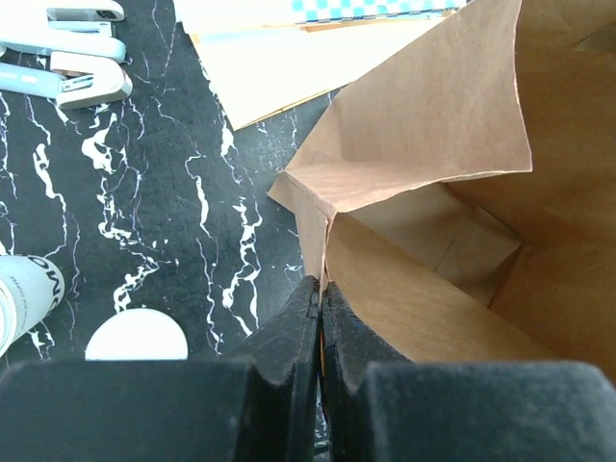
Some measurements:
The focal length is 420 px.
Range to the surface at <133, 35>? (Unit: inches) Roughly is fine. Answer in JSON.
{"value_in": 16}

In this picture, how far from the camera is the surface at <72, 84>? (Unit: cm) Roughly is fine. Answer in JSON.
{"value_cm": 39}

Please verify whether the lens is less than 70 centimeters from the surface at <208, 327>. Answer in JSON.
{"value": true}

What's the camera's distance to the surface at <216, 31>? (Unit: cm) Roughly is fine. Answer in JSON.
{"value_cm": 39}

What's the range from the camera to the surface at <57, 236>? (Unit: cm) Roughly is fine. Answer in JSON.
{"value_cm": 42}

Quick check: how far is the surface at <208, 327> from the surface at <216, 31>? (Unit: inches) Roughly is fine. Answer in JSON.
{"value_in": 12}

